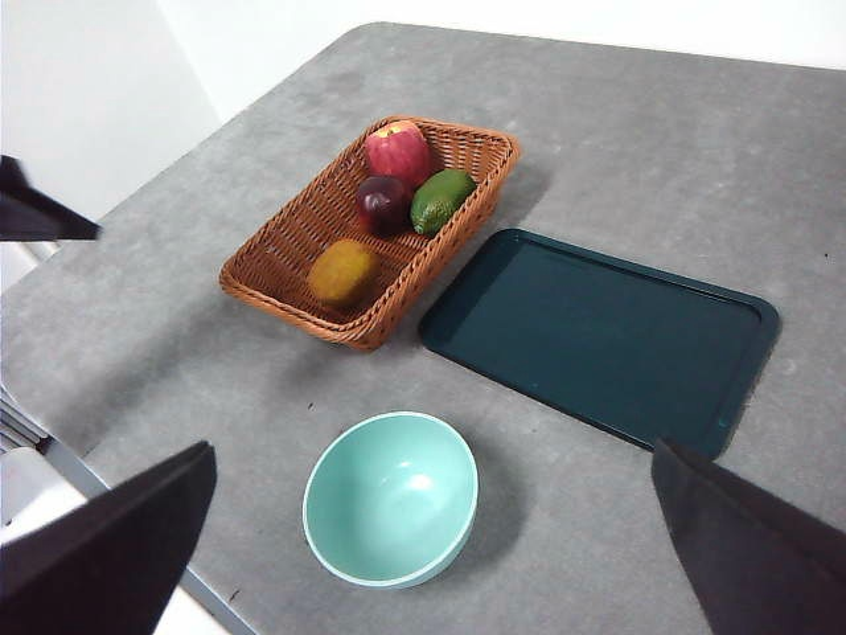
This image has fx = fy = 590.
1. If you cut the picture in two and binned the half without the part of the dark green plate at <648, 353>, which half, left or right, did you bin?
Left
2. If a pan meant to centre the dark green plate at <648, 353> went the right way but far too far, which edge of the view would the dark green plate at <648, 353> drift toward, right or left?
Left
